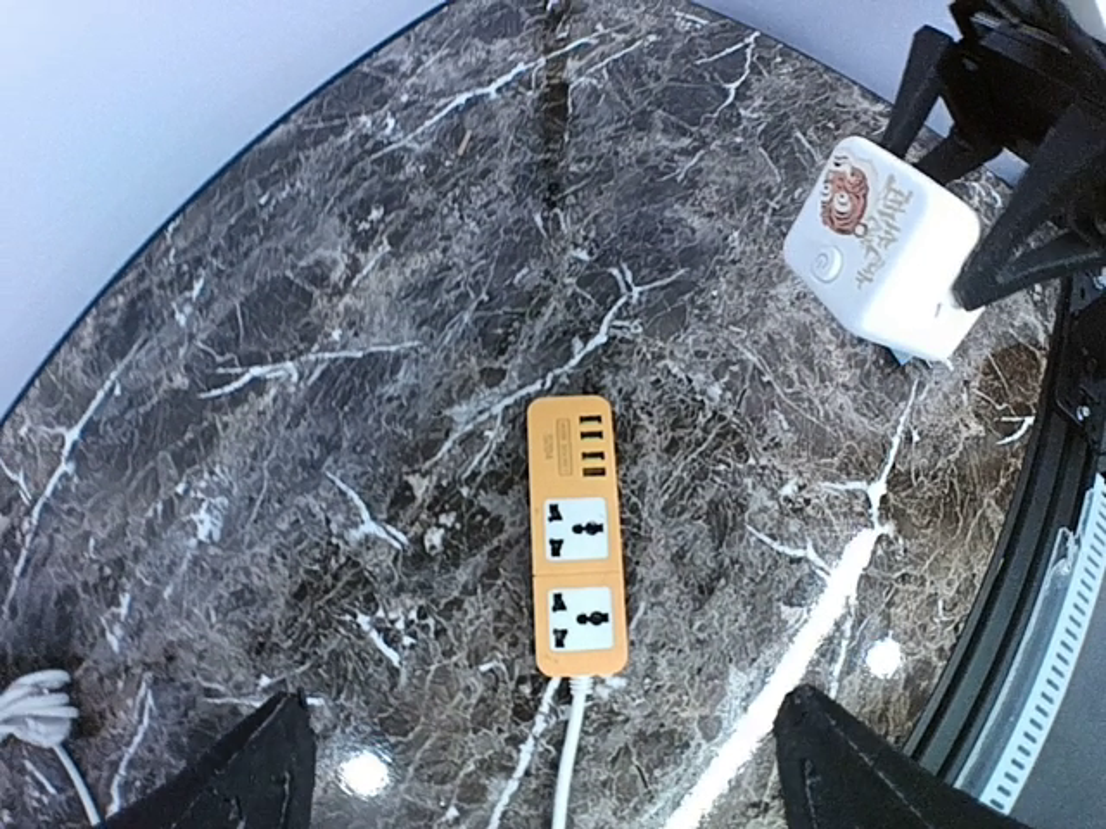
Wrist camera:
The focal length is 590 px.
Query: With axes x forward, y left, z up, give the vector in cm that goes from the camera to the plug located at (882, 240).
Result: 15.7, -10.6, 5.4
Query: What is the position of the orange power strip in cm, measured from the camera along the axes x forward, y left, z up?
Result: 30.0, -2.3, -11.5
